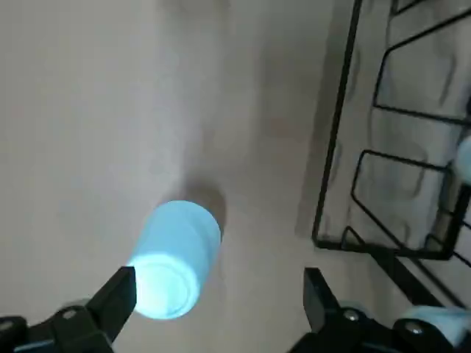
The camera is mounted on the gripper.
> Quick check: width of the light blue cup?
Probably around 2.2 in.
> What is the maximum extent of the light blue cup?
It comes to about 3.9 in.
